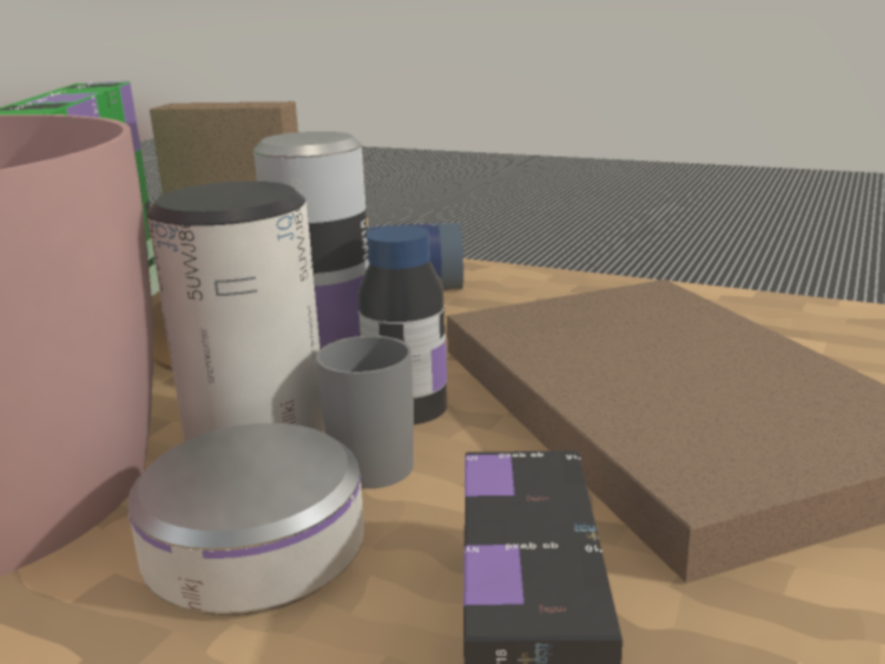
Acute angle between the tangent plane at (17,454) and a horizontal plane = 82 deg
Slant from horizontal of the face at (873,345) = 0 deg
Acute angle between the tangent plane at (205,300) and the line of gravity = 0 deg
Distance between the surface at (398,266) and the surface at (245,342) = 8.4 cm
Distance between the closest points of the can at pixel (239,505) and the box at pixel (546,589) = 4.0 cm
